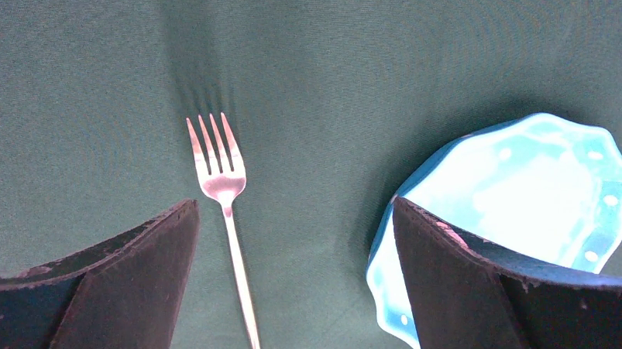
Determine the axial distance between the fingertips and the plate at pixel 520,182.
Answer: Roughly 5.4 cm.
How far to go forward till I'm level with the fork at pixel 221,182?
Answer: Roughly 3.6 cm.
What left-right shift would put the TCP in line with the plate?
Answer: 15.4 cm to the right.
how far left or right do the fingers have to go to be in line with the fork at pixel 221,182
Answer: 4.3 cm to the left.
